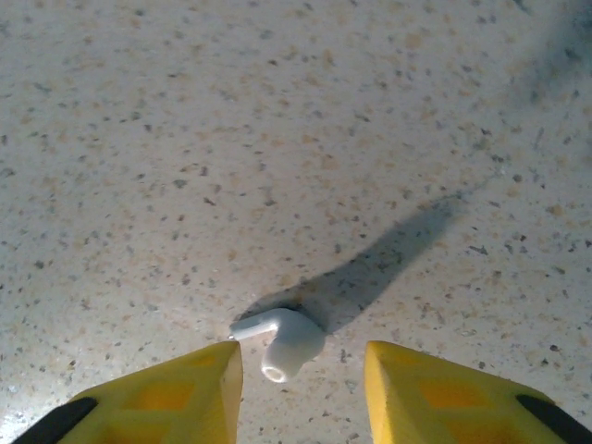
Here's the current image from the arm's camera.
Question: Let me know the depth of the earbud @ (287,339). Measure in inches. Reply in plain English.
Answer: The earbud @ (287,339) sits 4.5 in from the camera.

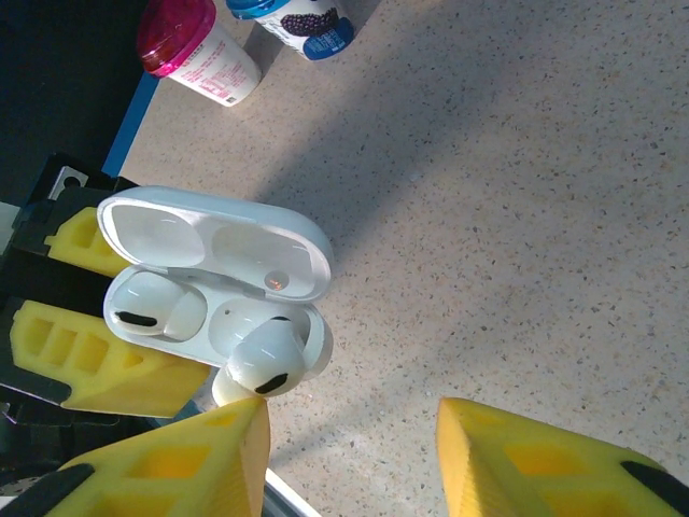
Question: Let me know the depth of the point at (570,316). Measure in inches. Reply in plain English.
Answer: The point at (570,316) sits 10.8 in from the camera.

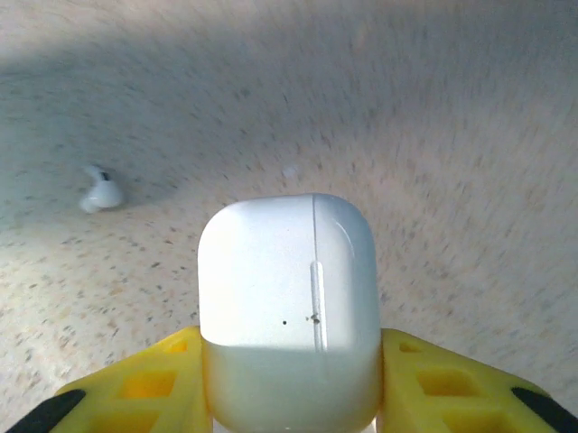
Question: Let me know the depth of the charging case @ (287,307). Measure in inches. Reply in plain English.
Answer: The charging case @ (287,307) sits 3.1 in from the camera.

